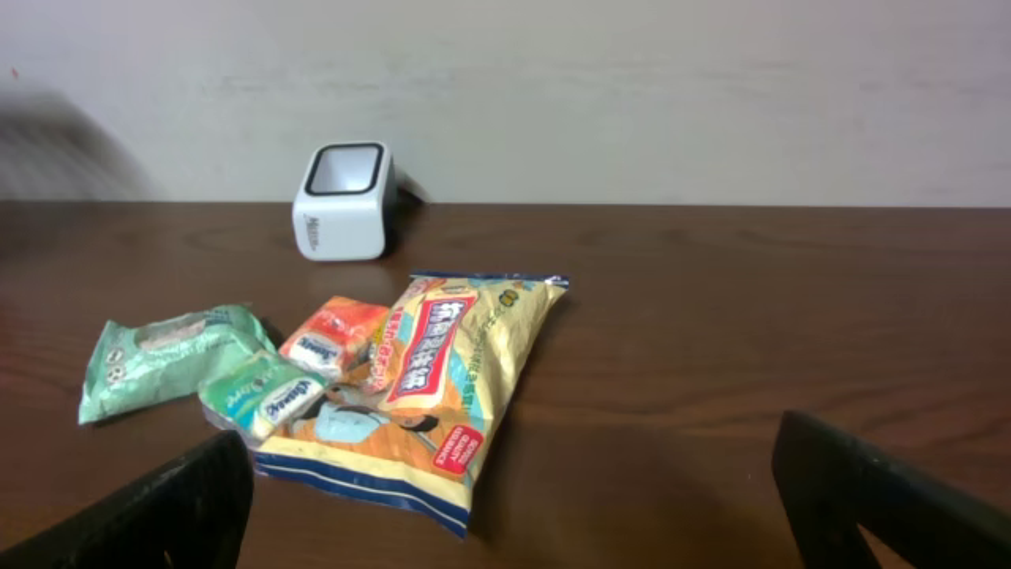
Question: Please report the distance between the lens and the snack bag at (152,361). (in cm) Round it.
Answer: Approximately 34 centimetres.

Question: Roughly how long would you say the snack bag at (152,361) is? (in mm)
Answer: It comes to about 118 millimetres.

